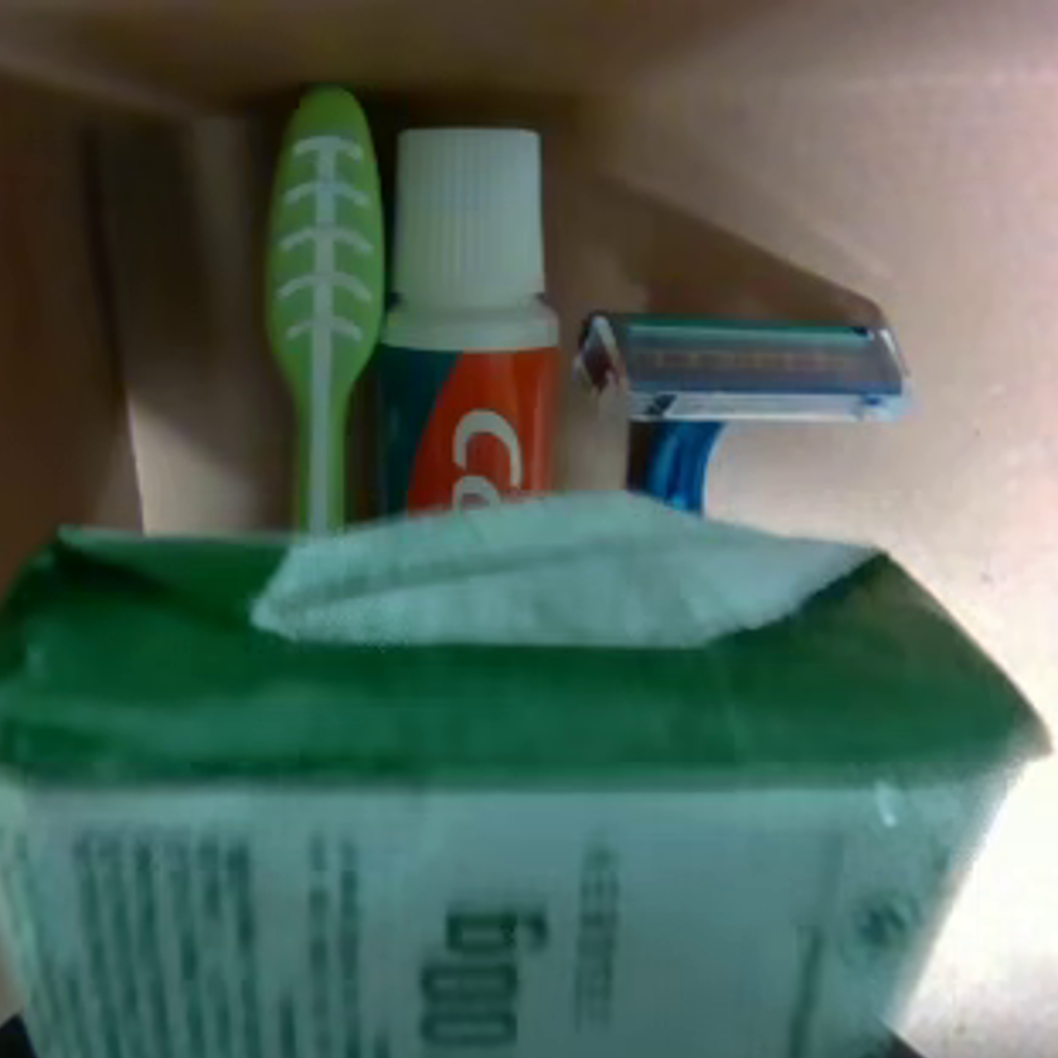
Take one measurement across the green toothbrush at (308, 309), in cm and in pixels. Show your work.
Physical size ≈ 1.2 cm
Edges: (267, 309), (382, 309)
Size in the image = 382 - 267 = 115 px
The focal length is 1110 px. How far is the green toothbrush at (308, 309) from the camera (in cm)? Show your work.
Distance = focal length · physical size / size in the image = 1110 · 1.2 / 115 = 11.6 cm
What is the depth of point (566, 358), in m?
0.14
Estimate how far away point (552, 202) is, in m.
0.13
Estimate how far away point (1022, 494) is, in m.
0.14
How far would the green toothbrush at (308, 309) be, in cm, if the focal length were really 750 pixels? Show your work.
Distance = focal length · physical size / size in the image = 750 · 1.2 / 115 = 7.8 cm
